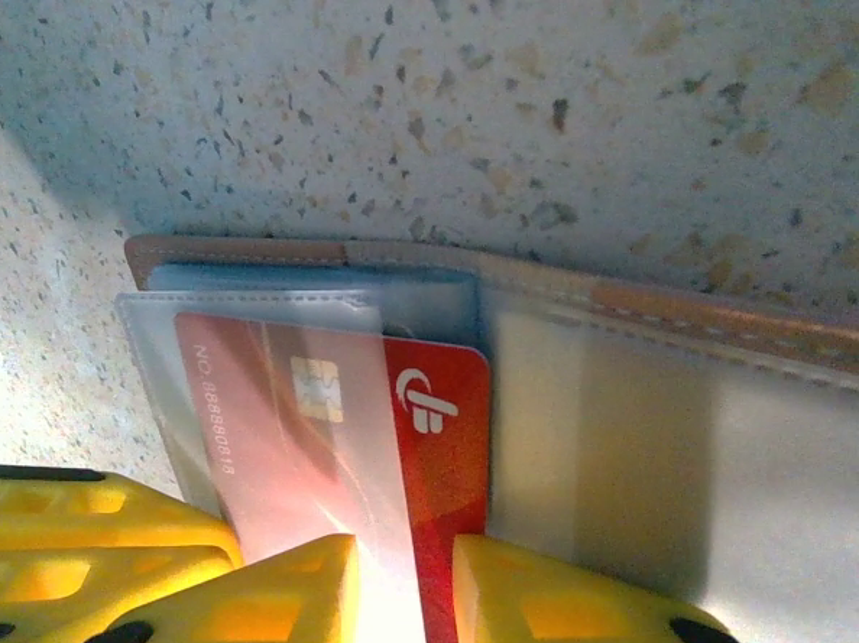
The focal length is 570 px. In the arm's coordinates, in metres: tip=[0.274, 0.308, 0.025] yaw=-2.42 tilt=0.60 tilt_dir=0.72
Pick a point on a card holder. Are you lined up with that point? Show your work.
Card holder: at (677, 429)
Spot straight below the gripper: (414, 554)
Gap right in the image ≈ 0.033 m
Gap up in the image ≈ 0.031 m
Image right, in the arm's axes = (cos(yaw), sin(yaw)) = (cos(-2.42), sin(-2.42)) = (-0.751, -0.661)
Image up, in the arm's axes = (-sin(yaw), cos(yaw)) = (0.661, -0.751)
Move = gap right × image right + gap up × image up = 0.033 × (-0.751, -0.661) + 0.031 × (0.661, -0.751) = (-0.004, -0.045) m
Target = tip + move = (0.274, 0.308) + (-0.004, -0.045) = (0.270, 0.263) m
Length of the move = √((-0.004)² + (-0.045)²) = 0.045 m
Lined up (within 0.02 m)? 0.045 ≥ 0.02, so no
